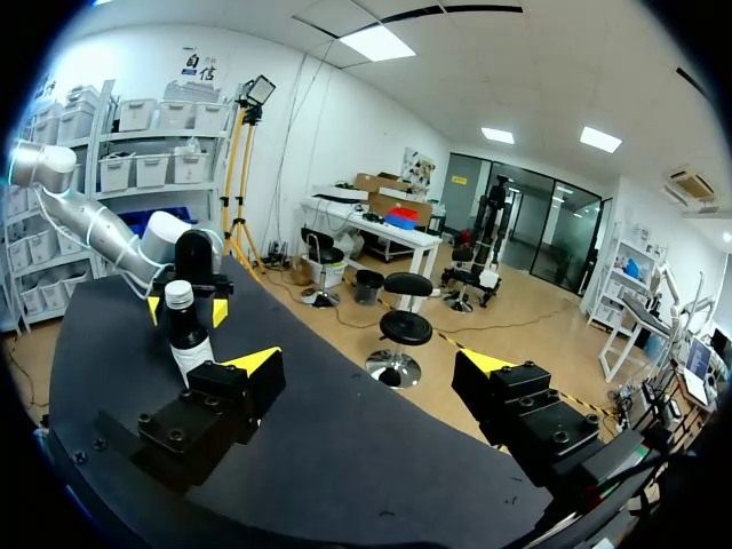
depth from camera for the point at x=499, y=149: Roughly 3.90 meters.
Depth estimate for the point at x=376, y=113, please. Roughly 2.85 meters.
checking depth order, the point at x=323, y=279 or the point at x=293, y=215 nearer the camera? The point at x=323, y=279.
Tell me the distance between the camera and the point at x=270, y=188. Roughly 2.24 meters.
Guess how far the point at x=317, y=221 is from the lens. Roughly 2.50 meters.
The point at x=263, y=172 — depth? Roughly 2.10 meters.
